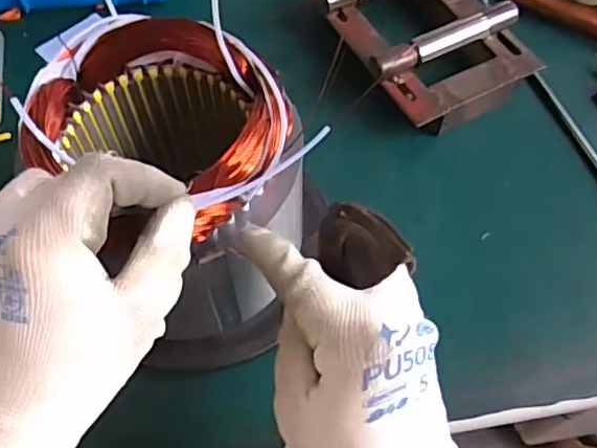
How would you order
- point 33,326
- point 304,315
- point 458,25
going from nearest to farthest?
1. point 33,326
2. point 304,315
3. point 458,25

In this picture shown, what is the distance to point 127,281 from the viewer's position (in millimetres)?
246

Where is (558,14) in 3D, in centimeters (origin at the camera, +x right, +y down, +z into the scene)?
(24.4, -19.7, 57.4)

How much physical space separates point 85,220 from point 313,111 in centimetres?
33.5

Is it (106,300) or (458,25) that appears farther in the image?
(458,25)

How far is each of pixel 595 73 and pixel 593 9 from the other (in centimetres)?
7.2

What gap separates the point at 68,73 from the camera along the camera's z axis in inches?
13.30

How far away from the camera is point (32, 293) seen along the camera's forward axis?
0.728 feet

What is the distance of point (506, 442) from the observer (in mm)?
1063

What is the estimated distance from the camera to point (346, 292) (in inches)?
9.98

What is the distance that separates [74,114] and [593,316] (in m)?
0.376

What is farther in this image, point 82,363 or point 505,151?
point 505,151

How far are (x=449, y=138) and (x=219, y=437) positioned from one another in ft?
1.012

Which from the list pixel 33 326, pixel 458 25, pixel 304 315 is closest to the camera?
pixel 33 326

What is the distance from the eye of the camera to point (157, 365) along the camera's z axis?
0.403m

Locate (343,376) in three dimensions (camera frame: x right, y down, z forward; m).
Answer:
(0.017, 0.058, 0.235)

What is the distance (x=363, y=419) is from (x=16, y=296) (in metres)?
0.136

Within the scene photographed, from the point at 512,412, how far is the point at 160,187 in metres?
0.294

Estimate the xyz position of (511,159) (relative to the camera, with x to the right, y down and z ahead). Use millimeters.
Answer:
(180, -54, 517)

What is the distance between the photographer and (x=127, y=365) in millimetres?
247

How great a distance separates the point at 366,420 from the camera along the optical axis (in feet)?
0.758

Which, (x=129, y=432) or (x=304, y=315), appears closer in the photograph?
(x=304, y=315)

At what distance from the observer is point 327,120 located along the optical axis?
53.2 centimetres
